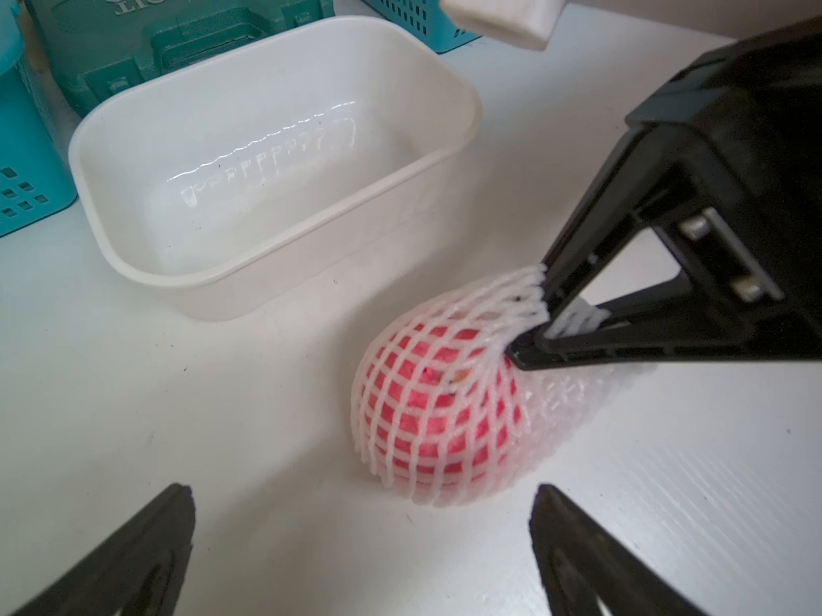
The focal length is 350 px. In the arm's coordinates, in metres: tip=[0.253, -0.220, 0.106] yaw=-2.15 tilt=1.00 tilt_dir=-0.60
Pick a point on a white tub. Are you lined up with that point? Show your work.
White tub: at (276, 262)
Where the gripper would land if it went straight down: (358, 510)
Offset right in the picture ~ -0.046 m
Offset up in the picture ~ 0.113 m
Picture right, in the arm's axes = (cos(yaw), sin(yaw)) = (cos(-2.15), sin(-2.15)) = (-0.547, -0.837)
Picture up, in the arm's axes = (-sin(yaw), cos(yaw)) = (0.837, -0.547)
Move = offset right * picture right + offset up * picture up = -0.046 * (-0.547, -0.837) + 0.113 * (0.837, -0.547) = (0.120, -0.023) m
New position = tip + move = (0.253, -0.220) + (0.120, -0.023) = (0.373, -0.243) m
Distance to move = sqrt(0.120**2 + (-0.023)**2) = 0.122 m
Lined up (within 0.02 m)? 0.122 >= 0.02, so no
